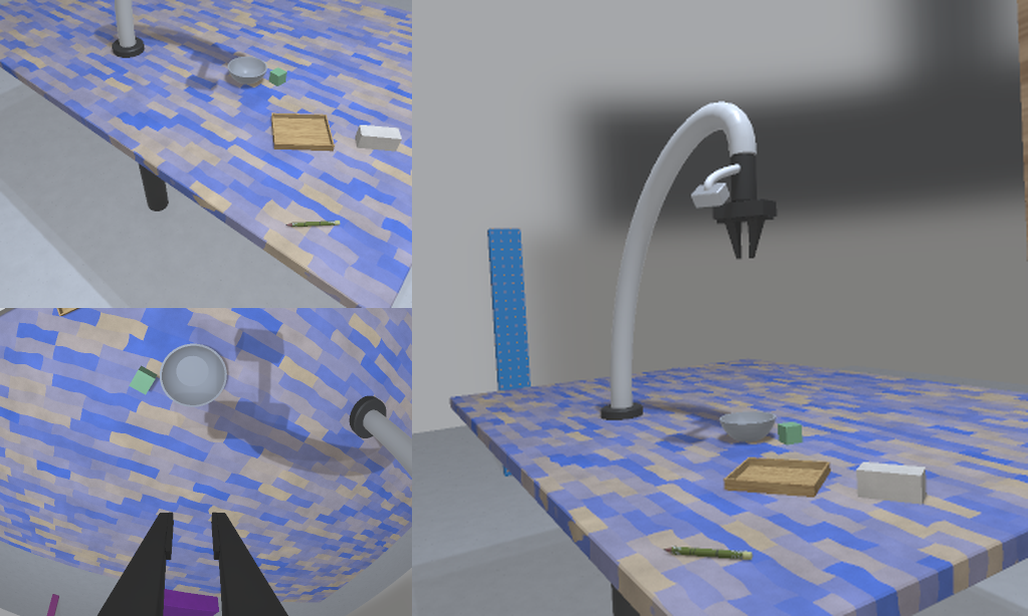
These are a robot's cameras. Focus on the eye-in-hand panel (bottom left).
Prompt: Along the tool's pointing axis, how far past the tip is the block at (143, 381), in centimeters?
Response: 27.5 centimeters.

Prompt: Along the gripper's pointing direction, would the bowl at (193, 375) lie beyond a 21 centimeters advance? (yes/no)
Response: Yes.

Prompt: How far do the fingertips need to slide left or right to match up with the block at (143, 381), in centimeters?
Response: 7.3 centimeters left.

